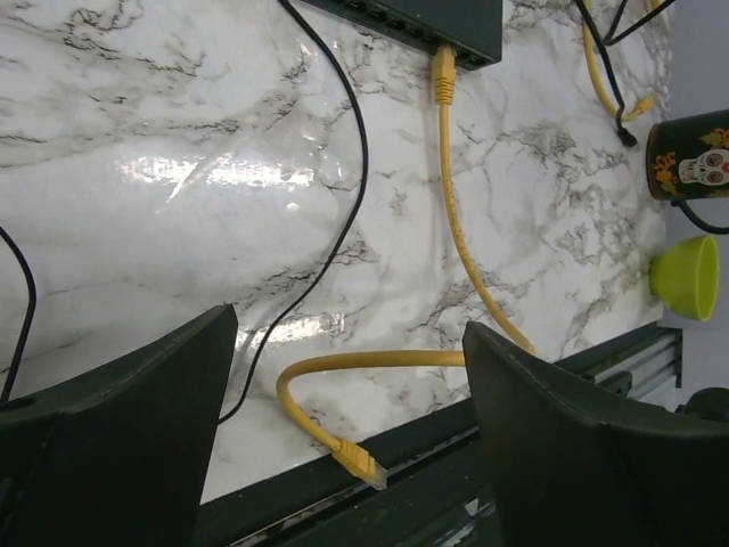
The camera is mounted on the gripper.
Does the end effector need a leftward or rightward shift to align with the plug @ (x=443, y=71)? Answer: right
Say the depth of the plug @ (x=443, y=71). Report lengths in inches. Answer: 10.6
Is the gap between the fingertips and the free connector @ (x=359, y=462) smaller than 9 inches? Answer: yes
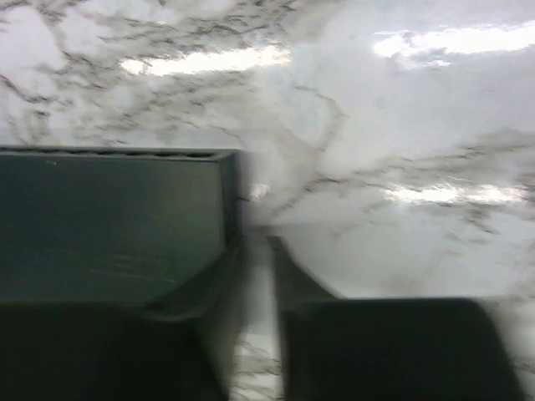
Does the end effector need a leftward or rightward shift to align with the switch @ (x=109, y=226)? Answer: left
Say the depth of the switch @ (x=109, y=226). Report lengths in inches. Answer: 5.6
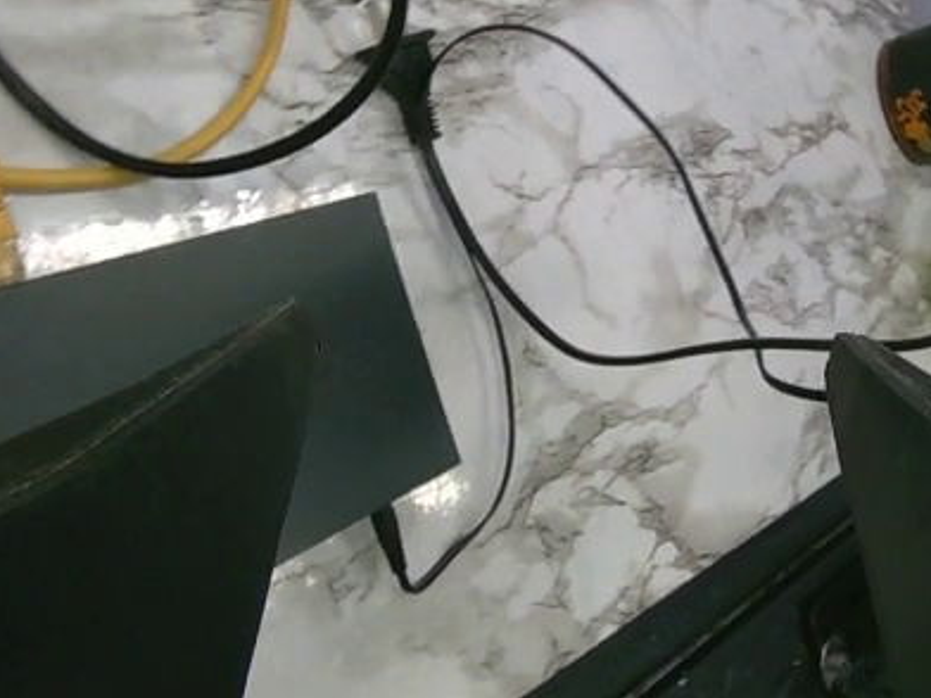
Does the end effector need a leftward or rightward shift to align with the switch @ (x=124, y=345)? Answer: left
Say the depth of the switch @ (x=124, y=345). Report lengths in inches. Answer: 9.8
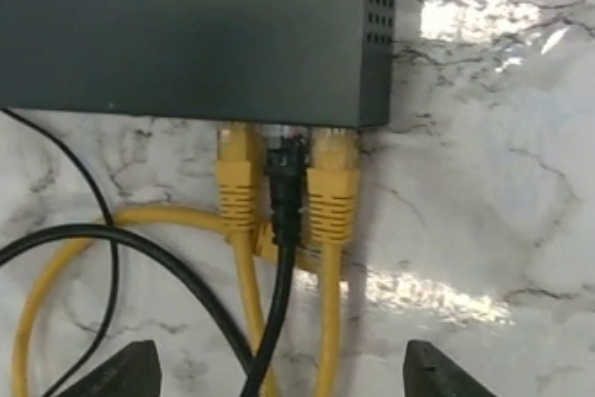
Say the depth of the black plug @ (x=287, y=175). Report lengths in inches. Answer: 8.2
